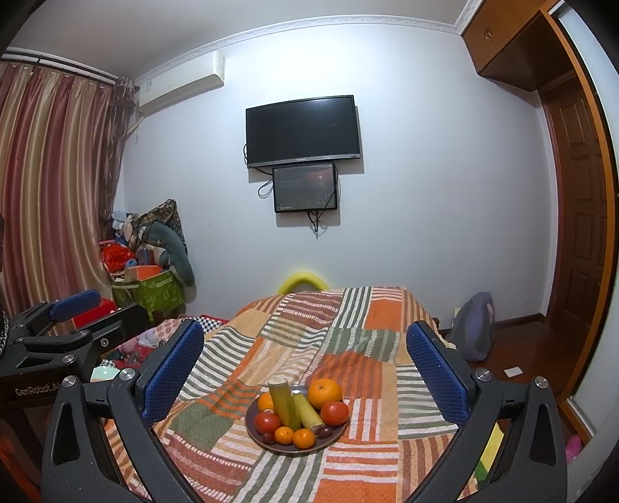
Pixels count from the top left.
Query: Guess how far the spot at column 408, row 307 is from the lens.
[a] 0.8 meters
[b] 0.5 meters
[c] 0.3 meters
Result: [a] 0.8 meters
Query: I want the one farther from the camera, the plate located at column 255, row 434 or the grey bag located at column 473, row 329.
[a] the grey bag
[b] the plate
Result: [a] the grey bag
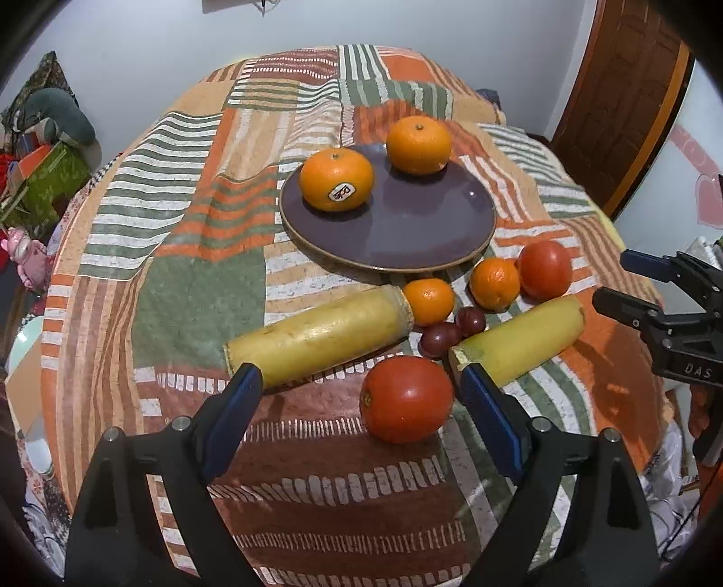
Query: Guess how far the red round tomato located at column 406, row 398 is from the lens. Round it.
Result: 0.1 meters
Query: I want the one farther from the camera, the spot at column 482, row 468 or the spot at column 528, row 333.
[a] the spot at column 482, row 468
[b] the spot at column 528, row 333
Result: [b] the spot at column 528, row 333
